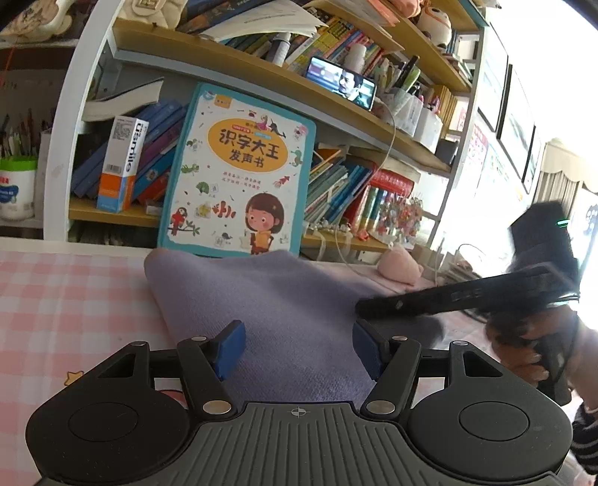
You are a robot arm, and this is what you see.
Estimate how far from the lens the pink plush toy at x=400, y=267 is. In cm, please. Estimated at 58.0 cm.
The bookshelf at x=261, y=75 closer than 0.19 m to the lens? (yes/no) No.
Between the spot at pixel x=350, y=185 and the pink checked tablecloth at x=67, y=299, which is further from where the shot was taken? The spot at pixel x=350, y=185 is the more distant one.
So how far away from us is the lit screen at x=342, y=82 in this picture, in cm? Somewhere near 47.5 cm.
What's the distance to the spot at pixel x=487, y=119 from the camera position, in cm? The spot at pixel x=487, y=119 sits about 127.6 cm away.
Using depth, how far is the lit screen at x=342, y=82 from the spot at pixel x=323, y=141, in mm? I get 254 mm.
